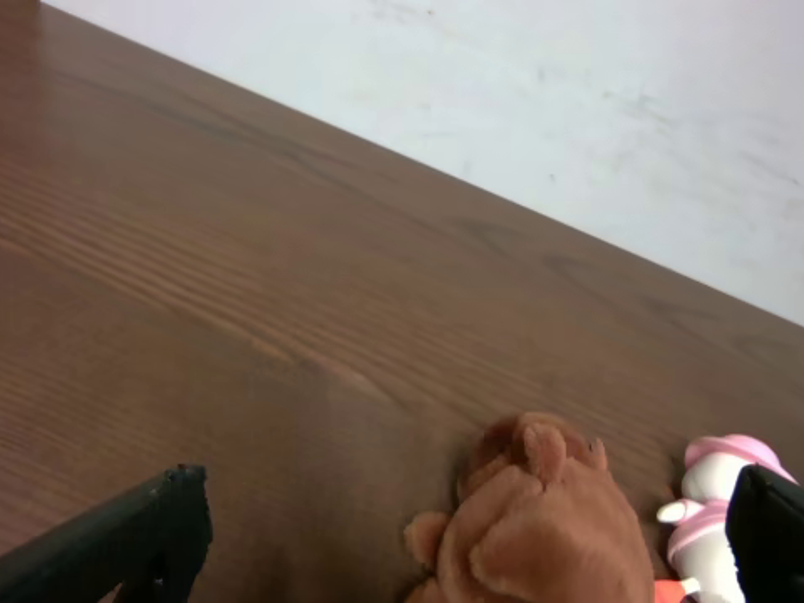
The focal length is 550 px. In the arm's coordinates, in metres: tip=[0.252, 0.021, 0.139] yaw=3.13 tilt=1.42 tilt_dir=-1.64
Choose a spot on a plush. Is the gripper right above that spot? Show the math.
Plush: pixel (536, 541)
Where the gripper would land: below the image
Error right in the image ≈ 0.054 m
Error up in the image ≈ 0.044 m
Image right, in the arm's axes = (cos(yaw), sin(yaw)) = (cos(3.13), sin(3.13)) = (-1.000, 0.012)
Image up, in the arm's axes = (-sin(yaw), cos(yaw)) = (-0.012, -1.000)
Move = error right × image right + error up × image up = 0.054 × (-1.000, 0.012) + 0.044 × (-0.012, -1.000) = (-0.055, -0.043) m
Goal = tip + move = (0.252, 0.021) + (-0.055, -0.043) = (0.197, -0.022) m
Length of the move = √((-0.055)² + (-0.043)²) = 0.070 m
Lined up (within 0.02 m)? 0.070 ≥ 0.02, so no
